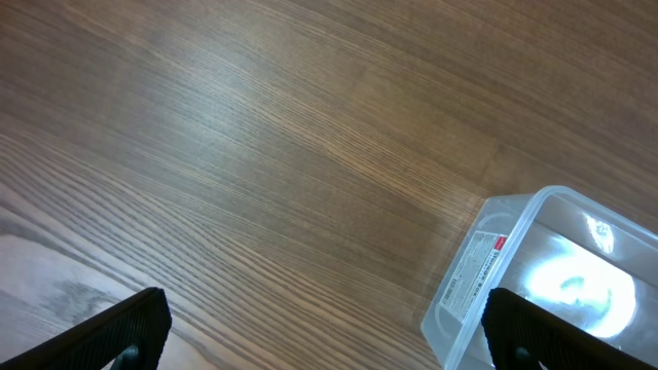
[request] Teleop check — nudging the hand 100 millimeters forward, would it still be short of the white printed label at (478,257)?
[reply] yes
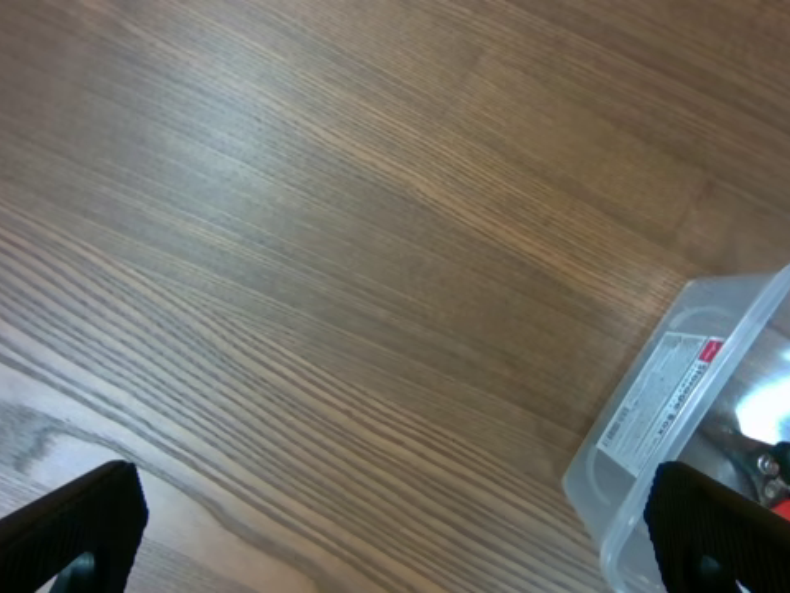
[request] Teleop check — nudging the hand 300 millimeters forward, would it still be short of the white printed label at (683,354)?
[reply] no
